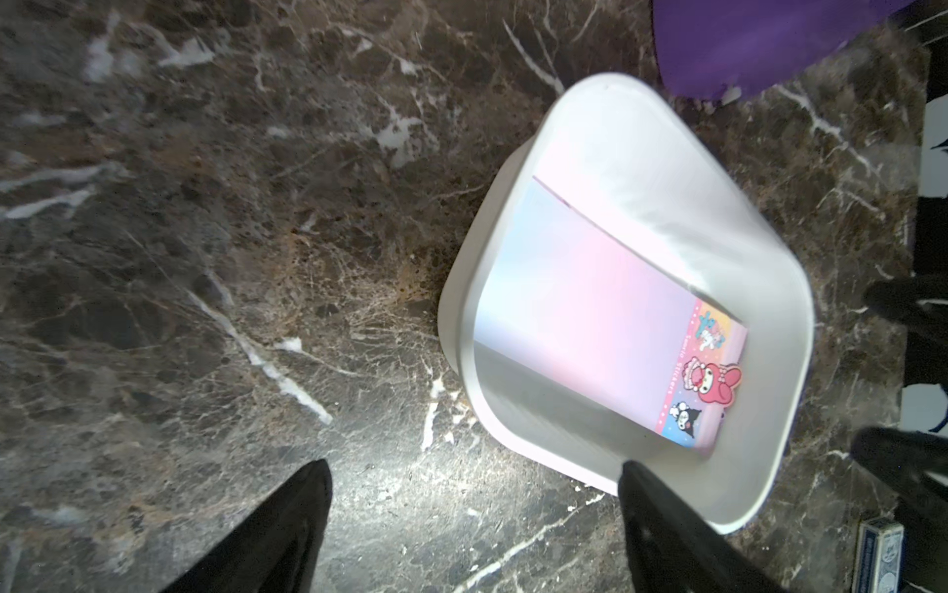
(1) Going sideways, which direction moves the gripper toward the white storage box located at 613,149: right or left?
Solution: right
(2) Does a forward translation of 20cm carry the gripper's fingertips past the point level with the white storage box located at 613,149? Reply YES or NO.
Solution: YES
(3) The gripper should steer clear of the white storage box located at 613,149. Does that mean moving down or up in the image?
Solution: down
